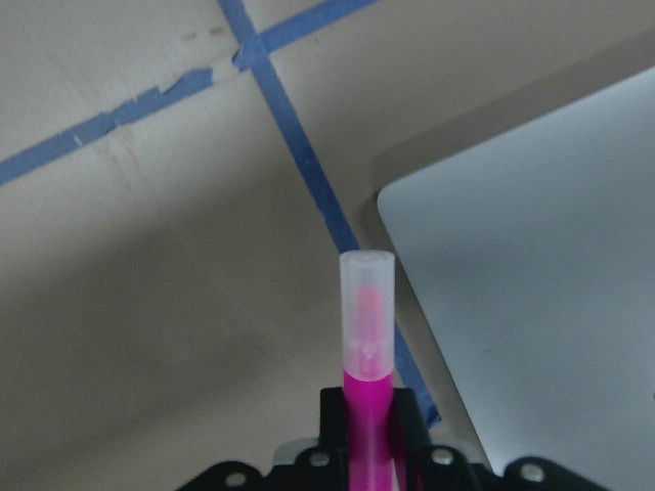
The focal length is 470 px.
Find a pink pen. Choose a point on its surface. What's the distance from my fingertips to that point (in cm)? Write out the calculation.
Where the fingertips would meet: at (367, 417), depth ≈ 16.0 cm
Pink pen: at (366, 270), depth ≈ 14.2 cm
Ahead = object depth - fingertip depth = 14.2 - 16.0 = -1.8 cm
Right of the fingertips ≈ -0.1 cm
Down from the fingertips ≈ -5.1 cm
Distance = √(ahead² + right² + down²) = √((-1.8)² + (-0.1)² + (-5.1)²) = 5.4 cm
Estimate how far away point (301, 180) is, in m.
0.223
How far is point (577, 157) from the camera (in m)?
0.214
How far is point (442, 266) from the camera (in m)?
0.222
